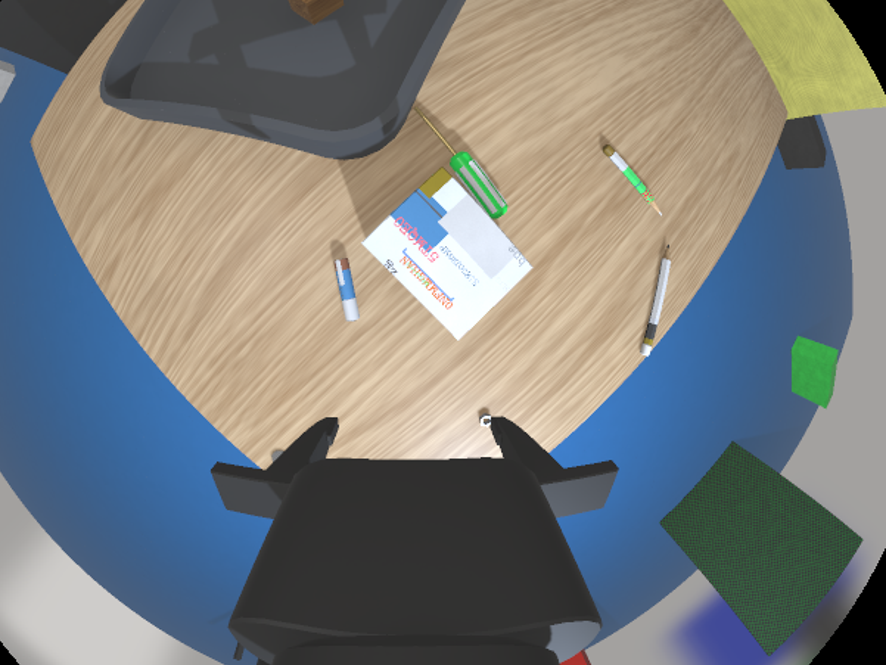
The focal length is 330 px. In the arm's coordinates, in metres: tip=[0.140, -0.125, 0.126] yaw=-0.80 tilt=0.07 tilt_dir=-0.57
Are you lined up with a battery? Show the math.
Battery: pixel (347, 289)
Spot straight below the gripper: (403, 344)
Offset right in the picture ≈ -0.040 m
Offset up in the picture ≈ 0.044 m
Picture right, in the arm's axes = (cos(yaw), sin(yaw)) = (cos(-0.80), sin(-0.80)) = (0.697, -0.717)
Picture up, in the arm's axes = (-sin(yaw), cos(yaw)) = (0.717, 0.697)
Move = offset right × picture right + offset up × picture up = -0.040 × (0.697, -0.717) + 0.044 × (0.717, 0.697) = (0.004, 0.059) m
New position = tip + move = (0.140, -0.125) + (0.004, 0.059) = (0.144, -0.066) m
Distance to move = √(0.004² + 0.059²) = 0.059 m
Lined up (within 0.02 m)? 0.059 ≥ 0.02, so no
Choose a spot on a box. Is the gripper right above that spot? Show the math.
Box: pixel (448, 252)
Spot straight below the gripper: (403, 344)
Offset right in the picture ≈ 0.025 m
Offset up in the picture ≈ 0.069 m
Picture right, in the arm's axes = (cos(yaw), sin(yaw)) = (cos(-0.80), sin(-0.80)) = (0.697, -0.717)
Picture up, in the arm's axes = (-sin(yaw), cos(yaw)) = (0.717, 0.697)
Move = offset right × picture right + offset up × picture up = 0.025 × (0.697, -0.717) + 0.069 × (0.717, 0.697) = (0.067, 0.030) m
New position = tip + move = (0.140, -0.125) + (0.067, 0.030) = (0.207, -0.095) m
Distance to move = √(0.067² + 0.030²) = 0.073 m
Lined up (within 0.02 m)? 0.073 ≥ 0.02, so no
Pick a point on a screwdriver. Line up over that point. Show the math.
Screwdriver: pixel (472, 177)
Spot straight below the gripper: (403, 344)
Offset right in the picture ≈ 0.048 m
Offset up in the picture ≈ 0.121 m
Picture right, in the arm's axes = (cos(yaw), sin(yaw)) = (cos(-0.80), sin(-0.80)) = (0.697, -0.717)
Picture up, in the arm's axes = (-sin(yaw), cos(yaw)) = (0.717, 0.697)
Move = offset right × picture right + offset up × picture up = 0.048 × (0.697, -0.717) + 0.121 × (0.717, 0.697) = (0.120, 0.050) m
New position = tip + move = (0.140, -0.125) + (0.120, 0.050) = (0.260, -0.075) m
Distance to move = √(0.120² + 0.050²) = 0.130 m
Lined up to begin with (within 0.02 m)? 0.130 ≥ 0.02, so no
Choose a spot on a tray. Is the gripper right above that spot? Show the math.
Tray: pixel (285, 55)
Spot straight below the gripper: (403, 344)
Offset right in the picture ≈ -0.093 m
Offset up in the picture ≈ 0.237 m
Picture right, in the arm's axes = (cos(yaw), sin(yaw)) = (cos(-0.80), sin(-0.80)) = (0.697, -0.717)
Picture up, in the arm's axes = (-sin(yaw), cos(yaw)) = (0.717, 0.697)
Move = offset right × picture right + offset up × picture up = -0.093 × (0.697, -0.717) + 0.237 × (0.717, 0.697) = (0.105, 0.232) m
New position = tip + move = (0.140, -0.125) + (0.105, 0.232) = (0.245, 0.107) m
Distance to move = √(0.105² + 0.232²) = 0.255 m
Lined up (within 0.02 m)? 0.255 ≥ 0.02, so no
